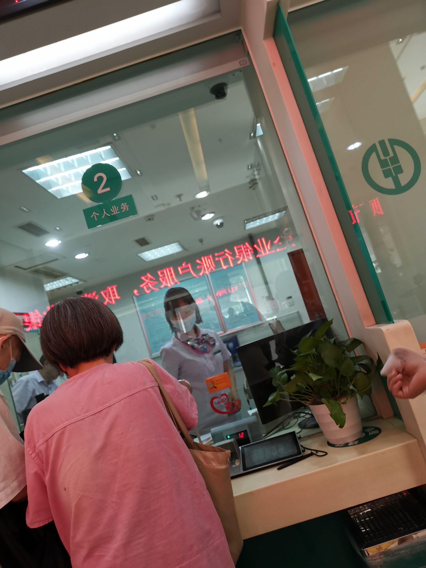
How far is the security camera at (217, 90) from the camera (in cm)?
251.9
